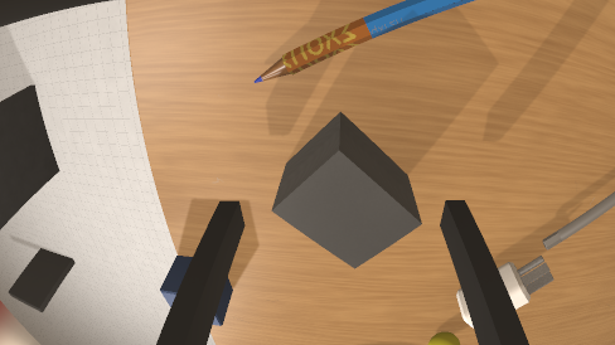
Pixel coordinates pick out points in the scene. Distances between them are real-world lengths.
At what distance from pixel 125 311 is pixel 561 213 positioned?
2466mm

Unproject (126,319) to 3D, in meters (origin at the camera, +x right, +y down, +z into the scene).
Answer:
(-1.370, 1.077, 1.946)

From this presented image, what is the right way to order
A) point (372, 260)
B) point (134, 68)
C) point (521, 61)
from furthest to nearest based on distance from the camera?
point (372, 260) → point (134, 68) → point (521, 61)

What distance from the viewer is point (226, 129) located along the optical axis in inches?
5.33

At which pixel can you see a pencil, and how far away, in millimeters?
(400,18), 96 millimeters

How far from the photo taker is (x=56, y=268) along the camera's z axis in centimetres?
153.8

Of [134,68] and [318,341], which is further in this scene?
[318,341]

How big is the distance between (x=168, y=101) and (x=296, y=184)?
0.236 feet

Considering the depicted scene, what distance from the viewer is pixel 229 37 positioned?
0.374 ft

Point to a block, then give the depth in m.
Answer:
(347, 194), 0.106 m

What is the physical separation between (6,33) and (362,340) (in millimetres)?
1743

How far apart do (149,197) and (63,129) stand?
51.7 cm

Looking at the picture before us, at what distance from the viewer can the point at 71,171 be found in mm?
1244

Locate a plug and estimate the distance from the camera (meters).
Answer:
[516,283], 0.145 meters

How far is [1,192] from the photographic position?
2.899ft

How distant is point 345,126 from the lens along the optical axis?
0.118 m

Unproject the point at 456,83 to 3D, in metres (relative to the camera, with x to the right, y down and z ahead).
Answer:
(0.059, -0.036, 0.113)

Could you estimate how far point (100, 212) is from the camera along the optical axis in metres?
1.354

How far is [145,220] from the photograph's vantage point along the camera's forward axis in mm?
1335
